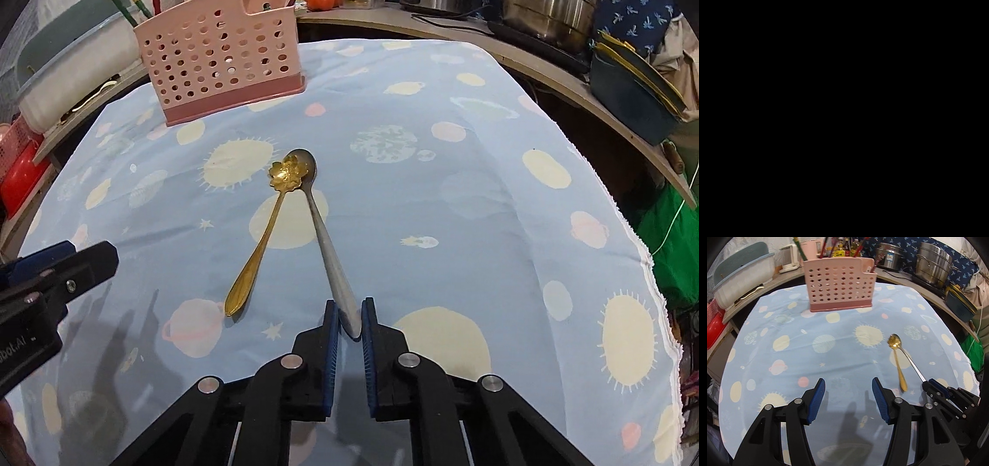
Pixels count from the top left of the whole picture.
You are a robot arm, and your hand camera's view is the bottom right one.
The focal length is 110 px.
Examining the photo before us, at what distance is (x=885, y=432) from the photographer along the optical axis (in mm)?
119

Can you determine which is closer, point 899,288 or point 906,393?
point 906,393

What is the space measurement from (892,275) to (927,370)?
679mm

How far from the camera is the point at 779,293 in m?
0.345

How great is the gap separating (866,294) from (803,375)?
255 millimetres

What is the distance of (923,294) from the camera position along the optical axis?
416mm

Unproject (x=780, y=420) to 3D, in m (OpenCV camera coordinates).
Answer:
(-0.053, 0.054, 0.060)

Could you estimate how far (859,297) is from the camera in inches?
10.65

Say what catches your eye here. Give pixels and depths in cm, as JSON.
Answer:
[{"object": "blue patterned tablecloth", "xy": [848, 346], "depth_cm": 21.2}]

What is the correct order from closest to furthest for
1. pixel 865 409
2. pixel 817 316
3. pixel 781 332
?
pixel 865 409 → pixel 781 332 → pixel 817 316

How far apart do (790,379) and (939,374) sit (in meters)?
0.296

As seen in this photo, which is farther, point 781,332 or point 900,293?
point 900,293

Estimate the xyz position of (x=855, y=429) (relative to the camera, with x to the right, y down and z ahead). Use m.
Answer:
(0.011, 0.110, 0.126)

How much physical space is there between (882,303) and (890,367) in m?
0.221

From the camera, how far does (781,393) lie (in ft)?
0.490

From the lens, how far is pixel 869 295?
10.75 inches

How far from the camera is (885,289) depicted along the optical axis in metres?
0.374

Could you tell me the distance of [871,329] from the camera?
0.243m
